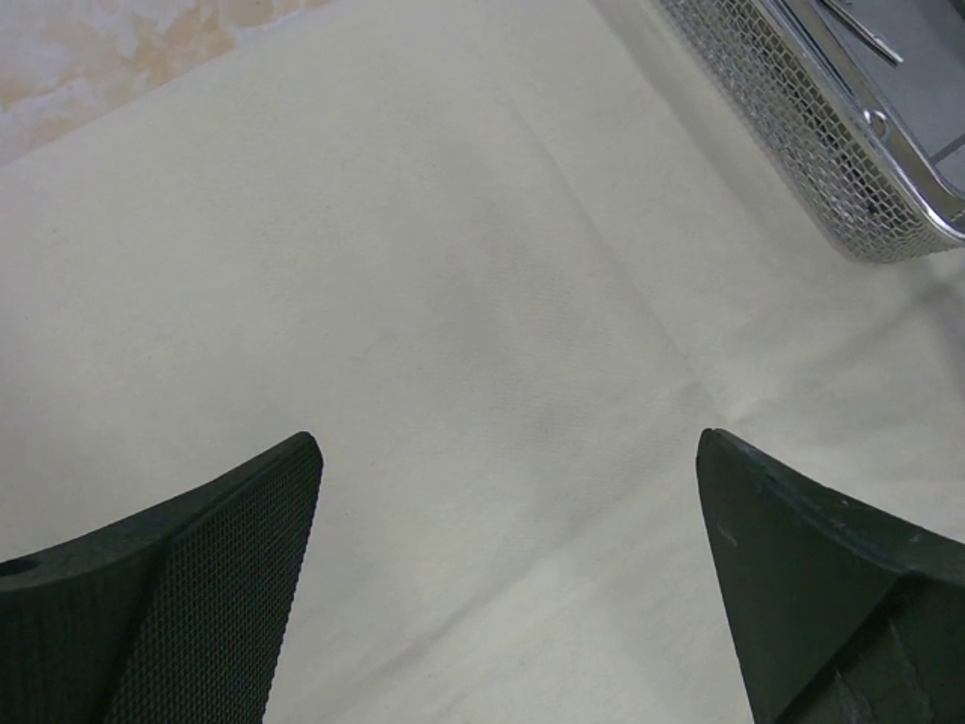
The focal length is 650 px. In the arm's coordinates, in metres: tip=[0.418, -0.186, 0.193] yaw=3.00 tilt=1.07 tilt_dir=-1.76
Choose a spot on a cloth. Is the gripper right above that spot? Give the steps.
Cloth: at (438, 242)
Spot straight below the gripper: (476, 471)
Gap right in the image ≈ -0.021 m
Gap up in the image ≈ 0.112 m
Image right, in the arm's axes = (cos(yaw), sin(yaw)) = (cos(3.00), sin(3.00)) = (-0.990, 0.141)
Image up, in the arm's axes = (-sin(yaw), cos(yaw)) = (-0.141, -0.990)
Move = gap right × image right + gap up × image up = -0.021 × (-0.990, 0.141) + 0.112 × (-0.141, -0.990) = (0.005, -0.114) m
Goal = tip + move = (0.418, -0.186) + (0.005, -0.114) = (0.423, -0.300) m
Distance to move = √(0.005² + (-0.114)²) = 0.114 m
Lined up (within 0.02 m)? 0.114 ≥ 0.02, so no
